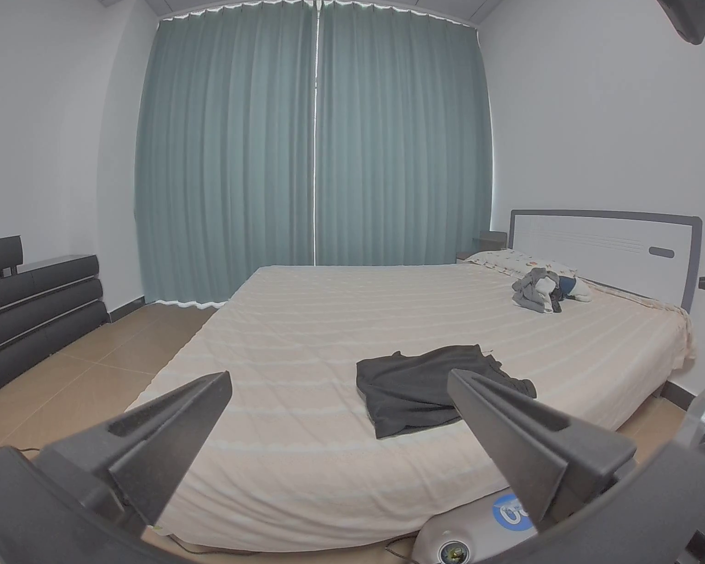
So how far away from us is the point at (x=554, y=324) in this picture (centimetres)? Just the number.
70.1
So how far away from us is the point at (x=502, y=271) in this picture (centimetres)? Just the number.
146.4
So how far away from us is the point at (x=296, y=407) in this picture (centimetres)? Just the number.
39.1
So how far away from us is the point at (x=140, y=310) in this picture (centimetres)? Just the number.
160.5
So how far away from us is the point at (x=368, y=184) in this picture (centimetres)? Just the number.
186.4
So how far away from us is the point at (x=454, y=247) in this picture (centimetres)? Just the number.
214.9
